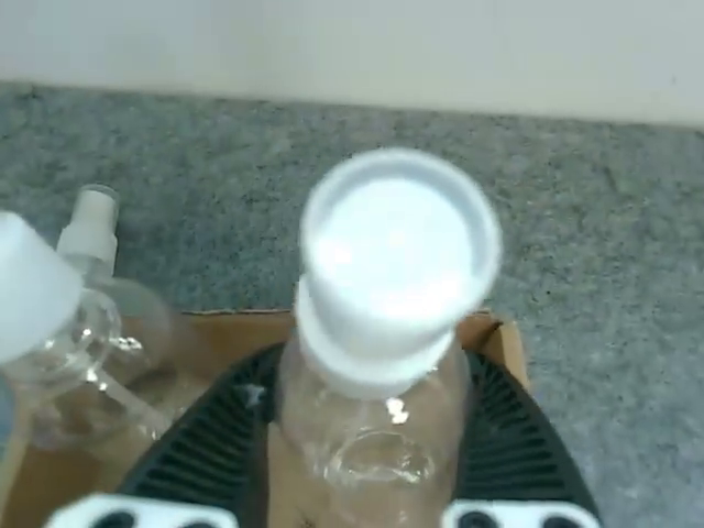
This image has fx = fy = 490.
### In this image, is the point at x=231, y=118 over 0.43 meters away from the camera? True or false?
false

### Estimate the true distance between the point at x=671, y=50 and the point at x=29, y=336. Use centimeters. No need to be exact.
I get 26 centimeters.

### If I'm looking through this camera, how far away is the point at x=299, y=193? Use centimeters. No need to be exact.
Its depth is about 24 centimeters.

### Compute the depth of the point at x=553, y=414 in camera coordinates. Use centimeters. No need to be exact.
It's about 18 centimeters away.

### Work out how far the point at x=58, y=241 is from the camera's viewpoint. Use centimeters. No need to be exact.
About 21 centimeters.

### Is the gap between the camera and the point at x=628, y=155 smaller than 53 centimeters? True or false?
true

